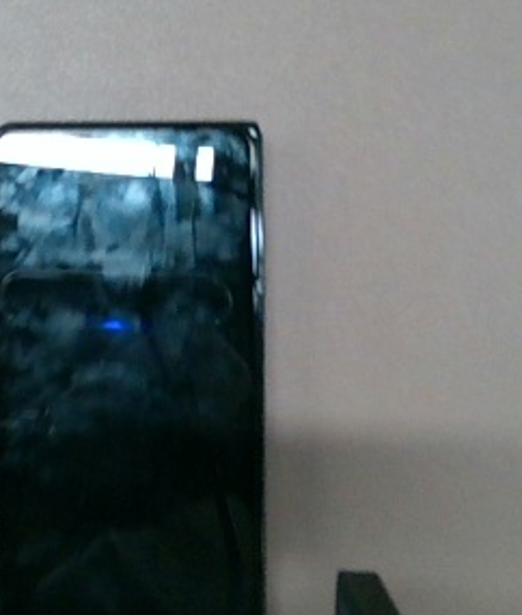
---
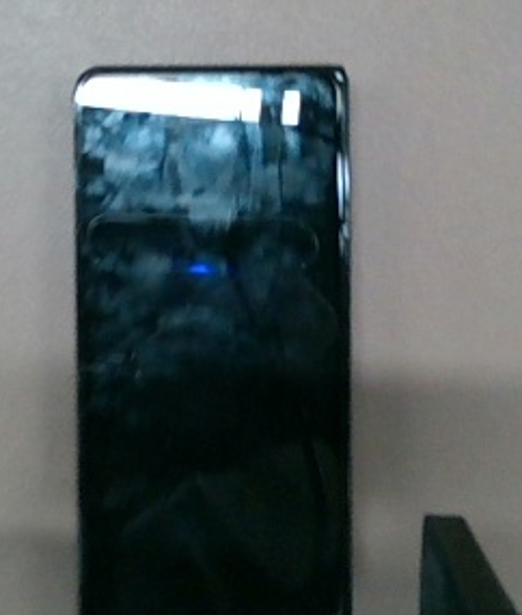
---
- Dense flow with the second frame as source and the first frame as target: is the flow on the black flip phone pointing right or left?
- Left
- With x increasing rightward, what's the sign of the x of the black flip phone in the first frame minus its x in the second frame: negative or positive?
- Negative
